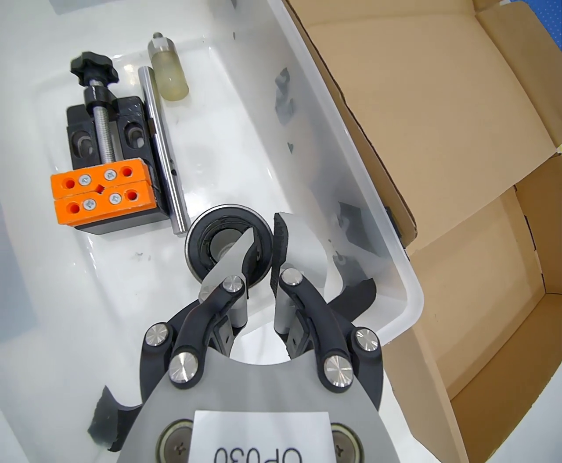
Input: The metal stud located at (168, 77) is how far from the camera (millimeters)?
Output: Approx. 181 mm
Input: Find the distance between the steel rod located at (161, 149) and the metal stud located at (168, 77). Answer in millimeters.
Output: Approx. 66 mm
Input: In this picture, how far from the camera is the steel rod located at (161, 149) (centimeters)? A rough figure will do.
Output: Approx. 18 cm
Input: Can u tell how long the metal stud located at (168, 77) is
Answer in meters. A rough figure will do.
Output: Approx. 0.06 m
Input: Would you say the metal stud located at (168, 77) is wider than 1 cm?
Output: Yep
